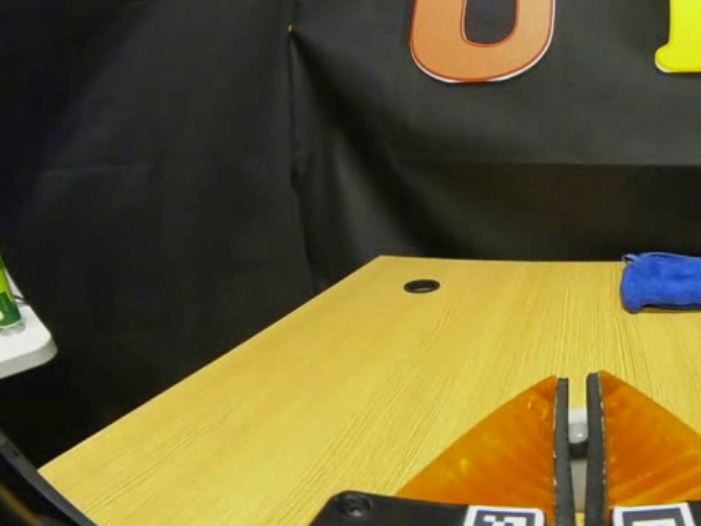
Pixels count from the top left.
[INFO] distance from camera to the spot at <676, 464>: 8cm
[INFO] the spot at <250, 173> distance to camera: 86cm
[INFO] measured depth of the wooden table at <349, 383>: 44cm
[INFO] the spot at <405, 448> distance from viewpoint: 33cm
